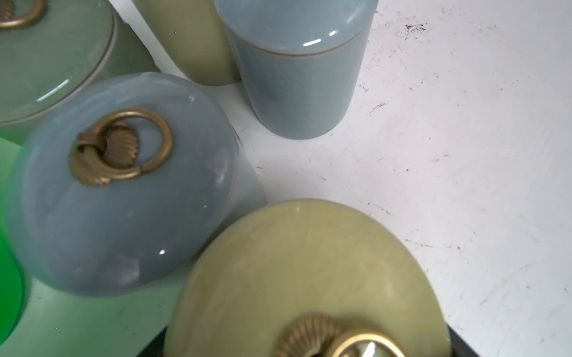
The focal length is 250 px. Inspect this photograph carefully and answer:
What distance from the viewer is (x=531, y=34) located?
0.195 m

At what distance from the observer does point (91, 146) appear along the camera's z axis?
0.082 metres

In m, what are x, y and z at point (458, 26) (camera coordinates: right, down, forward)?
(0.152, -0.125, 0.204)

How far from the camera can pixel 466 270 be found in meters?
0.148

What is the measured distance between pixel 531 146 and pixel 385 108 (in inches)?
4.26

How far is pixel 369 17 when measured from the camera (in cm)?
11.0

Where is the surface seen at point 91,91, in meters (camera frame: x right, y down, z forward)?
(-0.071, -0.030, 0.098)

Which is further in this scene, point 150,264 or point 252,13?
point 252,13

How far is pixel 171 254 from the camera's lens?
0.271 ft

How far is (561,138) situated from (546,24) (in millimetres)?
106

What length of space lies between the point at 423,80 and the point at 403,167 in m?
0.075

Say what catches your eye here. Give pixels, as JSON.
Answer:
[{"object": "olive canister", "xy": [302, 265]}]

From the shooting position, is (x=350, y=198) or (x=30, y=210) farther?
(x=350, y=198)

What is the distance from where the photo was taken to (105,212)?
3.17 inches

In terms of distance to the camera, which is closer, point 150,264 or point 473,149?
point 150,264

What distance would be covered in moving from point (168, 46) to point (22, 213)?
12.9cm

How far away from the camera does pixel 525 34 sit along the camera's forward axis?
0.643 feet

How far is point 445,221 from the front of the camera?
15.8 cm
